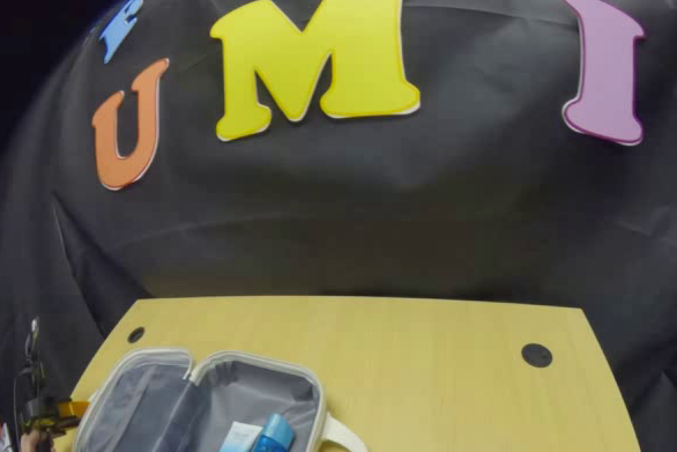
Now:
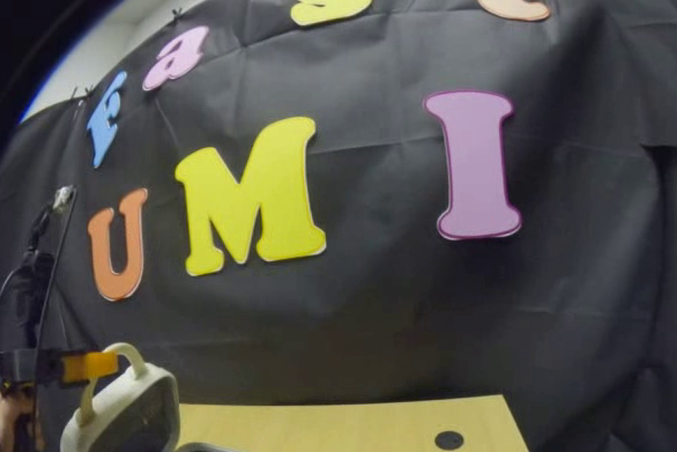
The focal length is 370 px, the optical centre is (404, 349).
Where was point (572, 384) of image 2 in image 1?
[650, 310]
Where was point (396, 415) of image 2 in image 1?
[476, 317]
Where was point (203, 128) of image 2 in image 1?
out of view
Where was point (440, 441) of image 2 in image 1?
[527, 354]
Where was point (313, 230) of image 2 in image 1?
[404, 86]
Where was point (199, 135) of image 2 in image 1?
out of view
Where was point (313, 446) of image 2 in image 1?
[374, 352]
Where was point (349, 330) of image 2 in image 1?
[428, 213]
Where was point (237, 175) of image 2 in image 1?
[300, 23]
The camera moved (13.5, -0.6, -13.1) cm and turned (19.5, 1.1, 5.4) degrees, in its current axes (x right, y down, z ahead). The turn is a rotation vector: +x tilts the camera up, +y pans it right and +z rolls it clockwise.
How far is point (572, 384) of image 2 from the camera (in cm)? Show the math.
Same point in image 1: (650, 310)
Lens distortion: too large to triangulate
Estimated depth ≈ 87.4 cm
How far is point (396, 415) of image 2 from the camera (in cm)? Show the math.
Same point in image 1: (476, 317)
Lens distortion: too large to triangulate
Estimated depth ≈ 82.7 cm
